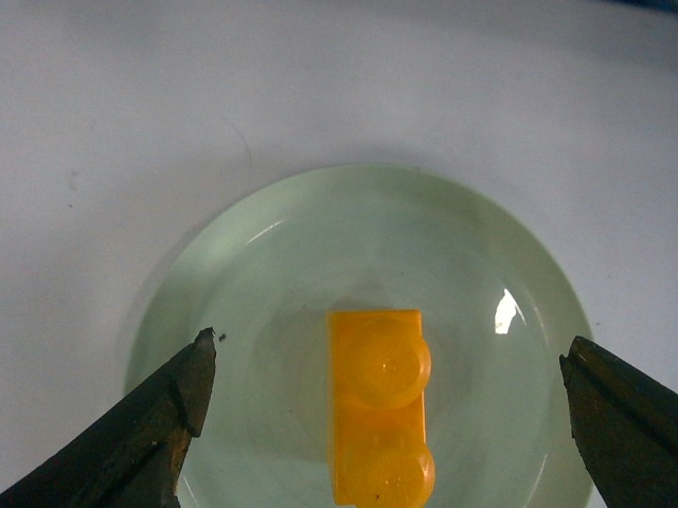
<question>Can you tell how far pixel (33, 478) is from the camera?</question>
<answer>Around 0.060 metres.</answer>
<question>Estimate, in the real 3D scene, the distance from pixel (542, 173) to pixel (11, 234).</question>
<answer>Around 0.232 metres.</answer>
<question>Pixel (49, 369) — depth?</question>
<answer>Around 0.163 metres.</answer>
